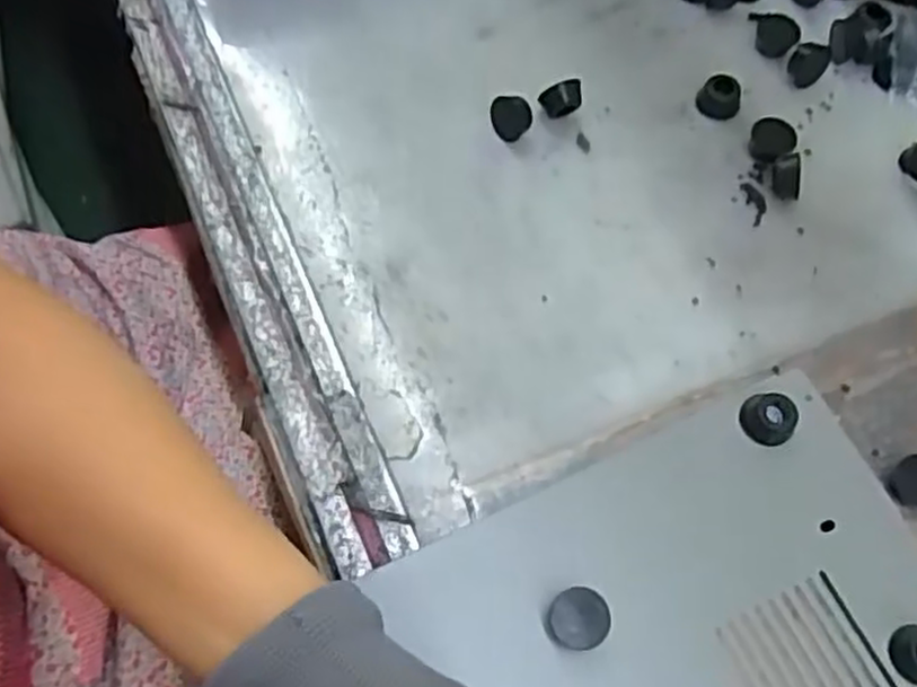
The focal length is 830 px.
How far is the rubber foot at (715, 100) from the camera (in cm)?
47.4
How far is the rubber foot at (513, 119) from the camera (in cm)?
45.9
